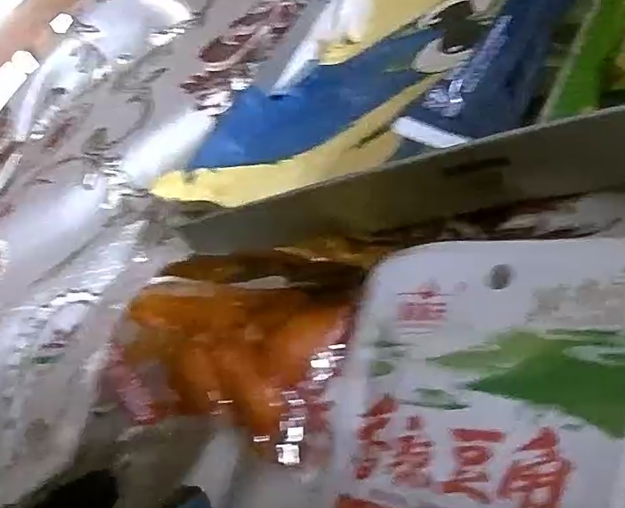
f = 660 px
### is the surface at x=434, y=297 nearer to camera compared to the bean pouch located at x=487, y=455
No.

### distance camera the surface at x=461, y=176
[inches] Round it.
Approximately 9in.

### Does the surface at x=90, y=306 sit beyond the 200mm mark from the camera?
Yes.

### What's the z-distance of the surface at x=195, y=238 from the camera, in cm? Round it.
Approximately 32cm.

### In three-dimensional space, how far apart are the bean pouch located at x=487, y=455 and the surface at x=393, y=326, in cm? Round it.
Approximately 6cm.

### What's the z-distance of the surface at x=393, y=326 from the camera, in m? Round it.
Approximately 0.20m.

